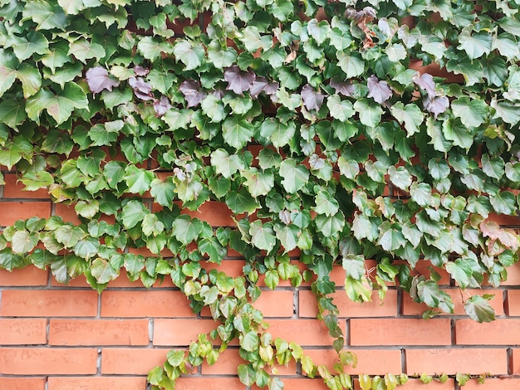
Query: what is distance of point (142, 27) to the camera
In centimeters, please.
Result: 131.5
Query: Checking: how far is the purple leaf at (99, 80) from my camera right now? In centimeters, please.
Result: 128.3
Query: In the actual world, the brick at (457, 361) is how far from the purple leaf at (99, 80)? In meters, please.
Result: 1.014
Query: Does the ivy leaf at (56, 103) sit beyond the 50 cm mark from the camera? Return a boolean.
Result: True
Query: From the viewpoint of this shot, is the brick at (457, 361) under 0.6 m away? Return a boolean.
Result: False
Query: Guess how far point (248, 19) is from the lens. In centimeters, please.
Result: 131.4
